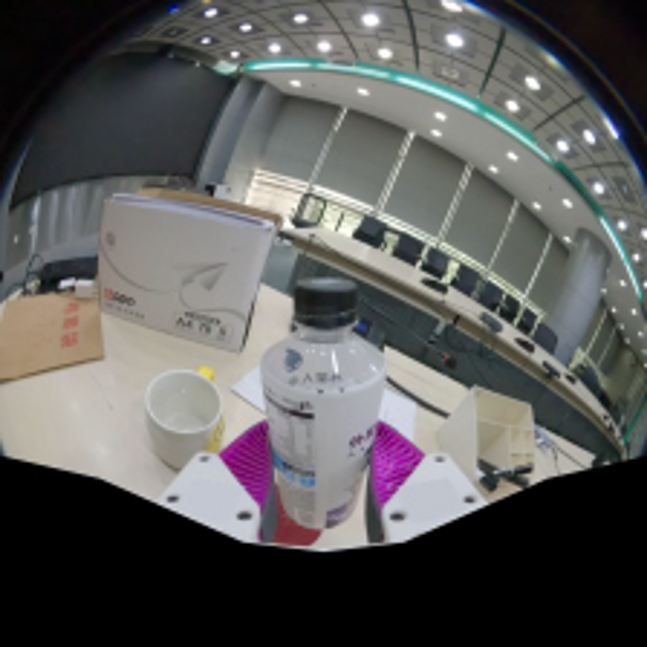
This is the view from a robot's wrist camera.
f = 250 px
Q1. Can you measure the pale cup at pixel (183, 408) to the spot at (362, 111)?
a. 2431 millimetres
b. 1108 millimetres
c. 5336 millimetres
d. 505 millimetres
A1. c

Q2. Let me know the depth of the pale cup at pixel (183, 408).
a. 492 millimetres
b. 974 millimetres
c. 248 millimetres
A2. c

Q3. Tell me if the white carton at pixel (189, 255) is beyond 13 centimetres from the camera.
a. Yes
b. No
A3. a

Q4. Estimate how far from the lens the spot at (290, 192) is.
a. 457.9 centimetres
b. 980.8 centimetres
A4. a

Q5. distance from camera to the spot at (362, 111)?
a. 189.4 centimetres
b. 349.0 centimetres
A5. b

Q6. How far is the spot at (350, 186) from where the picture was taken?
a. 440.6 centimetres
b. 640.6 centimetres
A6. a

